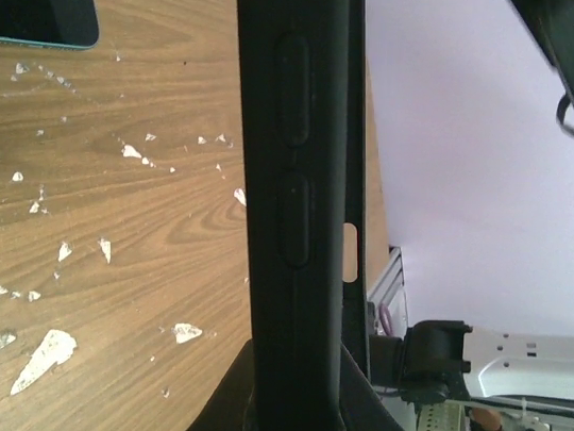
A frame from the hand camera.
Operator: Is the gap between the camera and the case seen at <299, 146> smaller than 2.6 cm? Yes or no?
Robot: no
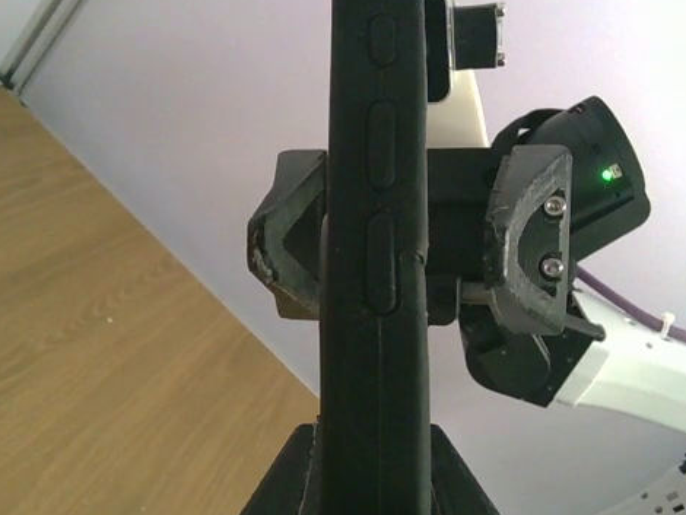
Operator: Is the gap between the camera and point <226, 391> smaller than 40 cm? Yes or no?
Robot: no
